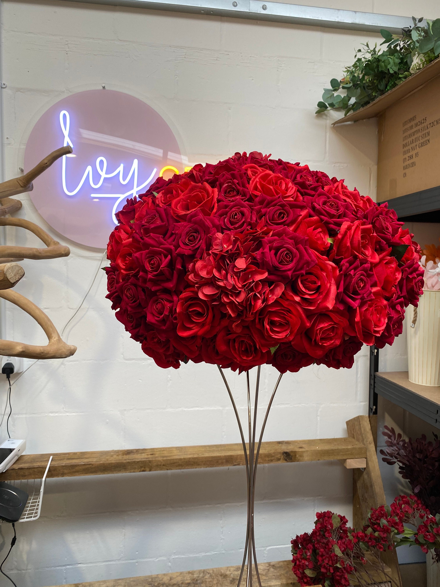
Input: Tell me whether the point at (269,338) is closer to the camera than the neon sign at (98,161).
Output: Yep
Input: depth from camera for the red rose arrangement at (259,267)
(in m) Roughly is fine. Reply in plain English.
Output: 1.1 m from the camera.
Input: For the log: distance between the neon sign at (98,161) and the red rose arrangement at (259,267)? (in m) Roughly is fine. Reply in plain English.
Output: Just about 1.2 m.
